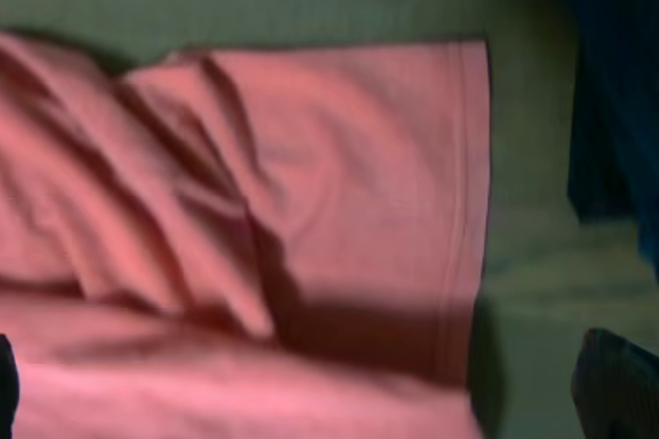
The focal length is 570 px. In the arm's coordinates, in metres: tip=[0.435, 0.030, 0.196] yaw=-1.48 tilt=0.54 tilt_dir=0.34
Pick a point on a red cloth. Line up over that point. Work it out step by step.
Red cloth: at (200, 221)
Spot straight below the gripper: (349, 277)
Error right in the image ~ -0.072 m
Error up in the image ~ 0.029 m
Image right, in the arm's axes = (cos(yaw), sin(yaw)) = (cos(-1.48), sin(-1.48)) = (0.091, -0.996)
Image up, in the arm's axes = (-sin(yaw), cos(yaw)) = (0.996, 0.091)
Move = error right * image right + error up * image up = -0.072 * (0.091, -0.996) + 0.029 * (0.996, 0.091) = (0.022, 0.074) m
Goal = tip + move = (0.435, 0.030) + (0.022, 0.074) = (0.457, 0.104) m
Length of the move = sqrt(0.022**2 + 0.074**2) = 0.077 m
Lined up before the move (within 0.02 m)? 0.077 >= 0.02, so no
